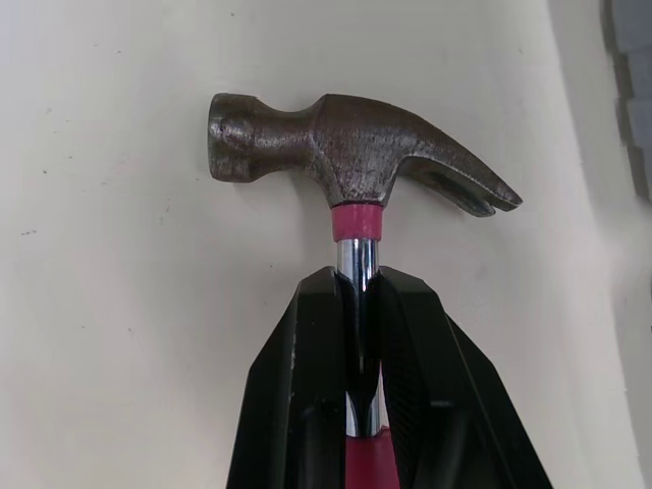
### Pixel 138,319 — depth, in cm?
10.3 cm from the camera.

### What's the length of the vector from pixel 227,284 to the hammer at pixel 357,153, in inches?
Estimated: 1.9 in.

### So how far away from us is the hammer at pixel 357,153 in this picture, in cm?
Somewhere near 9.0 cm.

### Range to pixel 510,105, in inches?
4.3 in.

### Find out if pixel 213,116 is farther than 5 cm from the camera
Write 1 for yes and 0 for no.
1

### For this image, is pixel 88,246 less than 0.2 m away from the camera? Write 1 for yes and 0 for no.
1

